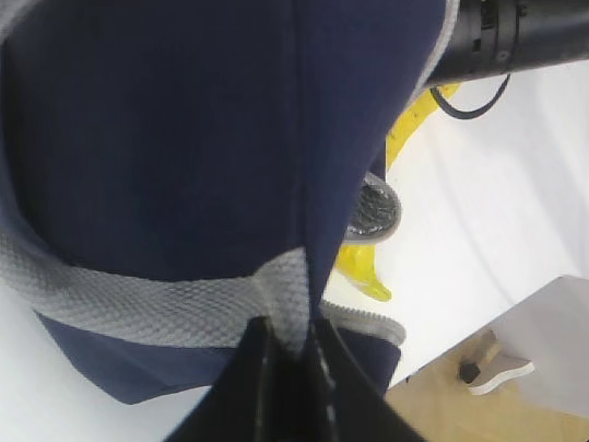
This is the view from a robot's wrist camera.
Measured from the camera, is the spot at (x=580, y=375) farther than the spot at (x=419, y=287)? Answer in JSON.
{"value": true}

Does the spot at (x=410, y=179) sit beyond the 20 cm mark from the camera? Answer in JSON.
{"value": true}

is the spot at (x=545, y=371) closer than 300 cm to the camera
Answer in JSON.
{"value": true}

Quick one: the spot at (x=567, y=72) nearer the lens than the spot at (x=35, y=342)? Answer in JSON.
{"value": false}

Compute the depth of the spot at (x=15, y=410) in camera coordinates. In cm, please. Answer in JSON.
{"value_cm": 26.2}

